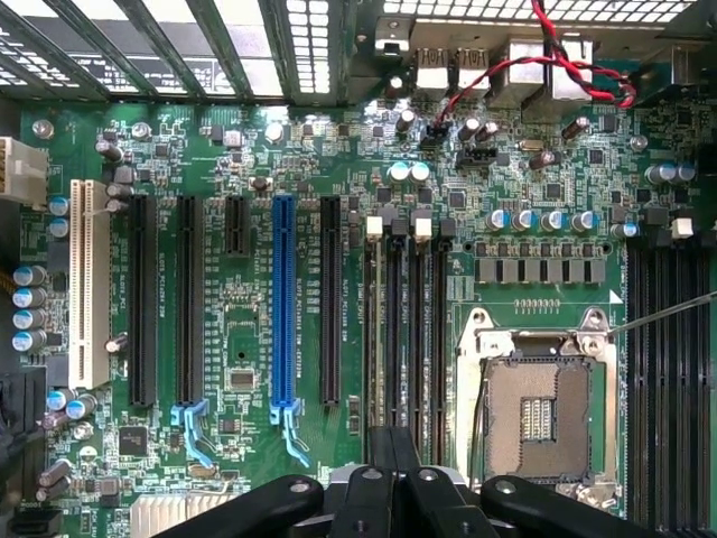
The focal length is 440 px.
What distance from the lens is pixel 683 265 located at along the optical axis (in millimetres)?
205

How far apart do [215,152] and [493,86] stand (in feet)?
0.416

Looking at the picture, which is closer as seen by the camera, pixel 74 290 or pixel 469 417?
pixel 74 290

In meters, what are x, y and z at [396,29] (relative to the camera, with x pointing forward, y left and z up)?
(0.171, -0.015, 0.096)

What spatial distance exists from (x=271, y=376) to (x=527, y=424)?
4.71 inches

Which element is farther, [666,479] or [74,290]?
[666,479]

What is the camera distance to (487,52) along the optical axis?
0.187m

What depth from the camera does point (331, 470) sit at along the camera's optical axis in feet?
0.654

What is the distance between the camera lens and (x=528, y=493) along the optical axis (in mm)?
92

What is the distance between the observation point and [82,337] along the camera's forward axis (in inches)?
7.06

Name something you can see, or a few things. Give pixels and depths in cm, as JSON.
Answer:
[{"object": "open processor socket", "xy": [538, 415], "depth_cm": 20.4}]

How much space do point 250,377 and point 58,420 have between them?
0.265 ft

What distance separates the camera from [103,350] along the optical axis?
0.616 ft

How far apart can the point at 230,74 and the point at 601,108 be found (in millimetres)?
170

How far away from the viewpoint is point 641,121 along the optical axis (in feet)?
0.687

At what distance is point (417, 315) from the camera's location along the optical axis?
20.1 cm

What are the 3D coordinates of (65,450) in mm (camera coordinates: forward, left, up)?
(192, 128, -77)
